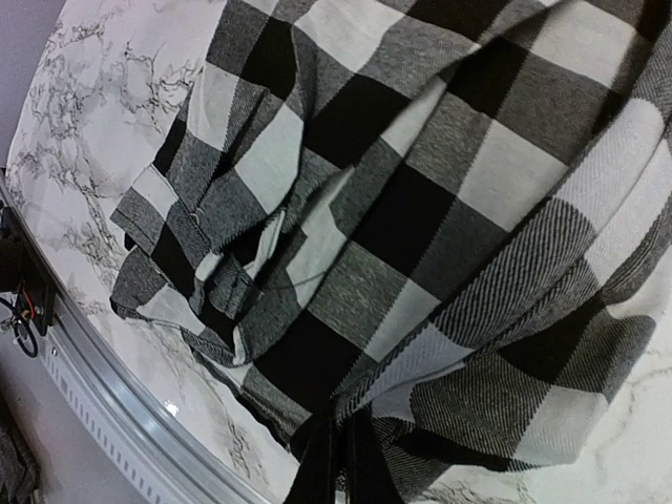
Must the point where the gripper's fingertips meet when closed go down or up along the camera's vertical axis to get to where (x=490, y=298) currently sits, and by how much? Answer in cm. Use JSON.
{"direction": "up", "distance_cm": 3.6}

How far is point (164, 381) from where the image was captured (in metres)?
0.221

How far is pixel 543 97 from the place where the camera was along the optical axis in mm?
124

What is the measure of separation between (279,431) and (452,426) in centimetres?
9.3

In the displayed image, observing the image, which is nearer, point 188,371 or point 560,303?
point 560,303

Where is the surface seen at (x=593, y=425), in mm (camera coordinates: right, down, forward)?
(121, 80, 120)

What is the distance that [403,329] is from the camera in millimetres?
150

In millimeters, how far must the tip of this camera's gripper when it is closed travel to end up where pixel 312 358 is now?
68

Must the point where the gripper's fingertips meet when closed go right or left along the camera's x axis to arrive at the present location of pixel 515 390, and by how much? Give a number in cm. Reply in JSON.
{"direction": "right", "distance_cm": 7.1}

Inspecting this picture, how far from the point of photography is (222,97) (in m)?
0.158

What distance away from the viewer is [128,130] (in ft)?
0.763

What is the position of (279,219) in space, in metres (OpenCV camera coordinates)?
(-0.020, -0.012, 0.151)

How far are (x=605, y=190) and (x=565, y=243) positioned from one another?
0.025m

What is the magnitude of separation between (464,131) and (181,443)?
26.0 cm

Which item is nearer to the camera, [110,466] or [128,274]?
[128,274]

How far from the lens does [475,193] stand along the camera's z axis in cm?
13.7

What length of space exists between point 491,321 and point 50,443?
1.751ft

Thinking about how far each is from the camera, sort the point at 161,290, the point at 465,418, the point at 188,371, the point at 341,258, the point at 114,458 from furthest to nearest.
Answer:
the point at 114,458 > the point at 188,371 > the point at 161,290 > the point at 341,258 > the point at 465,418

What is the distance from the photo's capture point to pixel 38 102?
32.0 centimetres

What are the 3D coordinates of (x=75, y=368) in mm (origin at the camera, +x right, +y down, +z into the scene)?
(-243, 114, 278)

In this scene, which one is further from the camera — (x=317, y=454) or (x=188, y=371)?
(x=188, y=371)

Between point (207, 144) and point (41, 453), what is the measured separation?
54.9cm

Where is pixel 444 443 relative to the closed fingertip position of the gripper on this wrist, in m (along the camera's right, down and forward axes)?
(0.045, 0.025, 0.031)

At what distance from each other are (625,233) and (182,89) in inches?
9.92

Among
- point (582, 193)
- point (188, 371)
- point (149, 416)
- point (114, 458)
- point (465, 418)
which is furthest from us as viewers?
point (114, 458)

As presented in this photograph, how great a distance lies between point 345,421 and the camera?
3.34 inches

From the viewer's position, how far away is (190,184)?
0.166 m
